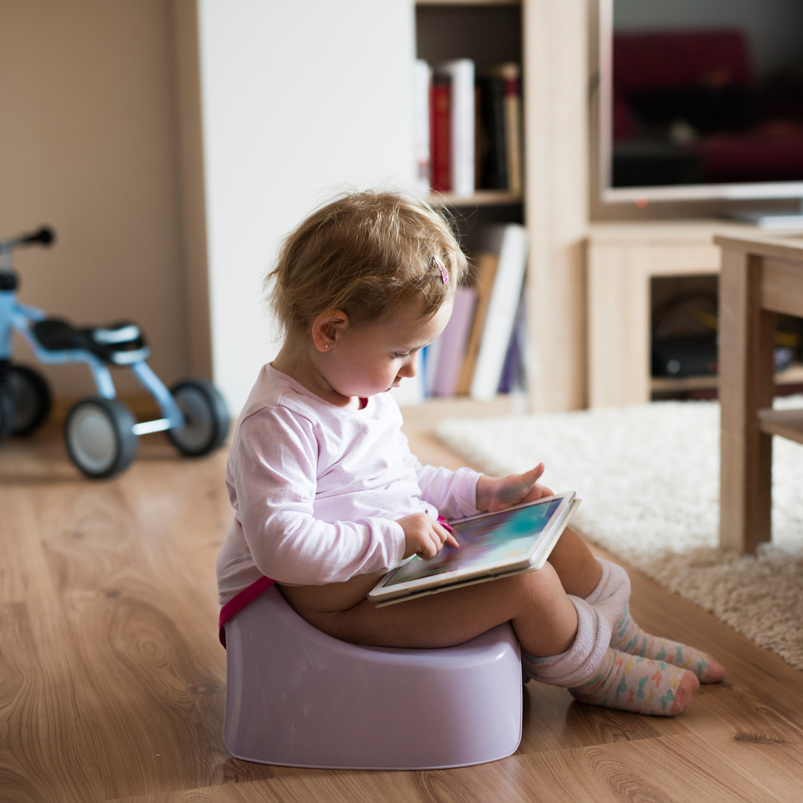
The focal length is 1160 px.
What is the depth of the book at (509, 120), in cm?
276.4
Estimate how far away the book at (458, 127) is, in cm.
271.5
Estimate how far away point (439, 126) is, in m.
2.73
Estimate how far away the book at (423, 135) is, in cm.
266.4
